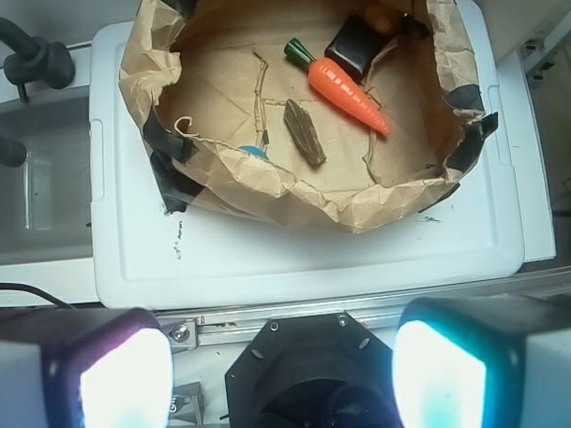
- Tell me the depth offset from the brown paper basin at (270, 181) to the orange toy carrot at (350, 94). Answer in m. No need to be exact.
- 0.10 metres
- I'd like the distance from the camera to the point at (119, 178). Answer in m. No need to be exact.
- 0.30 metres
- How far does the camera sit from the wood chip at (303, 131), in m? No need to be exact.
- 0.29 metres
- What's the distance to the black block at (355, 46) from the camera position, in m? No need to be exact.
- 0.29 metres
- depth from camera for the white board at (297, 251)
Answer in m. No need to be exact.
- 0.29 metres
- Find out if the point at (104, 194) is farther than 0.1 metres from the camera
Answer yes or no.
- yes
